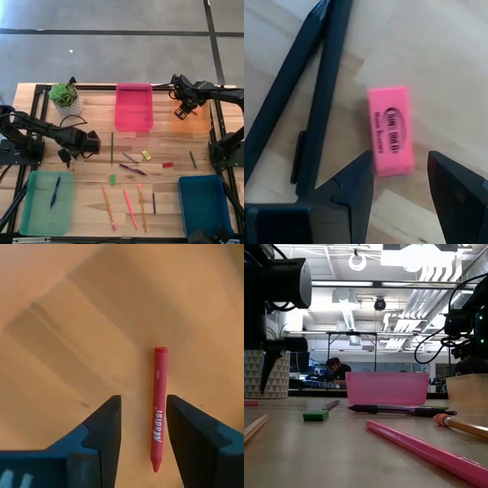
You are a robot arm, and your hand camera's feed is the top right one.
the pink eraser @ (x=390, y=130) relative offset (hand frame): Left: 7 millimeters, up: 11 millimeters, forward: 14 millimeters
